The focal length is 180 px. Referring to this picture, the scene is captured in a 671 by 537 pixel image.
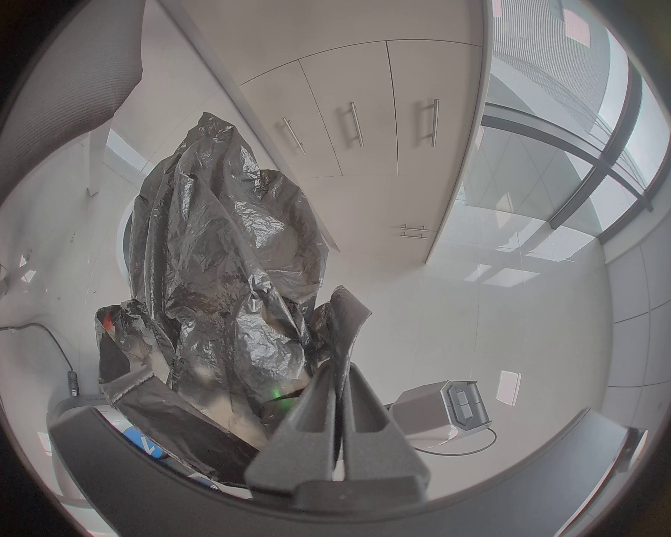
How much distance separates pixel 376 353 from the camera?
110.0 centimetres

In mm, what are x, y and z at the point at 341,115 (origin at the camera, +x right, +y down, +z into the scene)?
(19, -463, 446)

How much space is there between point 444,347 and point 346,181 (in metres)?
1.114

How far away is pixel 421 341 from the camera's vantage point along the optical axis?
105.2cm

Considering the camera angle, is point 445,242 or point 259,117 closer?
point 259,117

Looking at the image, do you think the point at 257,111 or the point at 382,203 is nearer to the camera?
the point at 257,111

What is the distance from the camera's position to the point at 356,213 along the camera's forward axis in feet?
3.039

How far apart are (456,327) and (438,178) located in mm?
934

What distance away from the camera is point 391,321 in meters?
1.156

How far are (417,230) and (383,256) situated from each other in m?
0.444

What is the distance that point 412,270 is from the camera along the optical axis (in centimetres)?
124.4

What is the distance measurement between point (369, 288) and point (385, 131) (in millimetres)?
1000

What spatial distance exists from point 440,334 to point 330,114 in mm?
1269

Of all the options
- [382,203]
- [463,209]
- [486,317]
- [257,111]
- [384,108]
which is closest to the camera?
[384,108]

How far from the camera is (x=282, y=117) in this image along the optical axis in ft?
1.569

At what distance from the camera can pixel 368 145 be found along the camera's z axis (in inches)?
20.92

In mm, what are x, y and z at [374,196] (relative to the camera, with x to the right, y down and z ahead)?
(171, -323, 765)

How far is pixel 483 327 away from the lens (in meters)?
0.953

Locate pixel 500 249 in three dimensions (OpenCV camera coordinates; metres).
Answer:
(1.269, -0.149, 1.092)

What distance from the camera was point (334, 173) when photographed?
0.695 metres

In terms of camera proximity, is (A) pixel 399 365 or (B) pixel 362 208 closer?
(B) pixel 362 208

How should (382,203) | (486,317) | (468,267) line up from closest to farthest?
(382,203), (486,317), (468,267)

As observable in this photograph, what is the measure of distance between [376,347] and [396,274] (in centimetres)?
52.7
